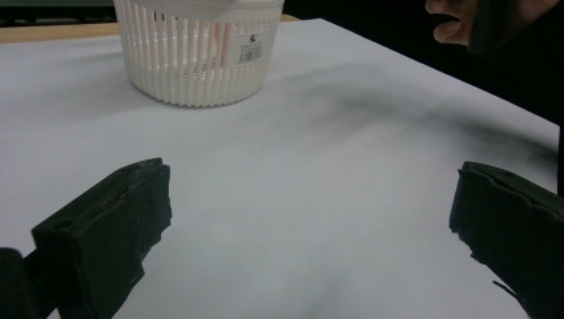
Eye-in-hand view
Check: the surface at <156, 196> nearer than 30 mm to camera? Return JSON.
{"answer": false}
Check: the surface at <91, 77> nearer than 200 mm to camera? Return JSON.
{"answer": false}
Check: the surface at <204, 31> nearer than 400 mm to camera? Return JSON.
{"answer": true}
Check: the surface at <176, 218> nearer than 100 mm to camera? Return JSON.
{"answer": false}
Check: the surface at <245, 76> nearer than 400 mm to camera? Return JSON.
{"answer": true}
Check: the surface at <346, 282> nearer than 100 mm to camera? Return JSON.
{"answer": false}
